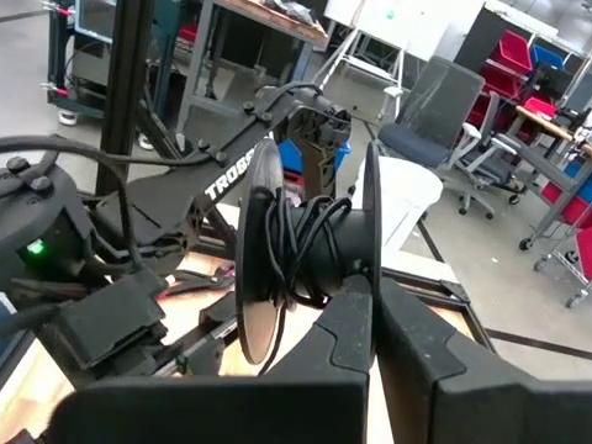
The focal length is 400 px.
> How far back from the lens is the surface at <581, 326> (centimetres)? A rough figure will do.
around 254 cm
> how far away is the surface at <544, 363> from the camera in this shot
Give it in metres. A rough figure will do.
around 2.09 m
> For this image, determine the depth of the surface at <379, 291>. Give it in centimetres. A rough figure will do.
around 9 cm
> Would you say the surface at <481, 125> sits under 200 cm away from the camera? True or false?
false
